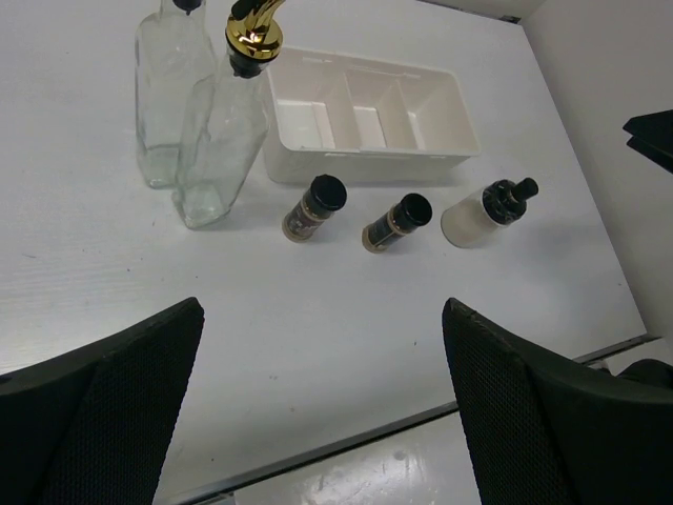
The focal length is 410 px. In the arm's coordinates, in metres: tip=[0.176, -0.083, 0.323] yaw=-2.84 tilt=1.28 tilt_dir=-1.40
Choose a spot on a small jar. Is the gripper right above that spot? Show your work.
Small jar: pixel (326, 197)
Going straight down, the gripper lands at: (200, 374)
Offset right in the picture: about 0.088 m
Offset up in the picture: about 0.172 m
Picture right, in the arm's axes = (cos(yaw), sin(yaw)) = (cos(-2.84), sin(-2.84)) = (-0.955, -0.297)
Picture up, in the arm's axes = (-sin(yaw), cos(yaw)) = (0.297, -0.955)
Move = offset right * picture right + offset up * picture up = 0.088 * (-0.955, -0.297) + 0.172 * (0.297, -0.955) = (-0.033, -0.190) m
Goal = tip + move = (0.176, -0.083) + (-0.033, -0.190) = (0.143, -0.273) m
Distance to move = sqrt((-0.033)^2 + (-0.190)^2) = 0.193 m
Lined up (within 0.02 m)? 0.193 >= 0.02, so no
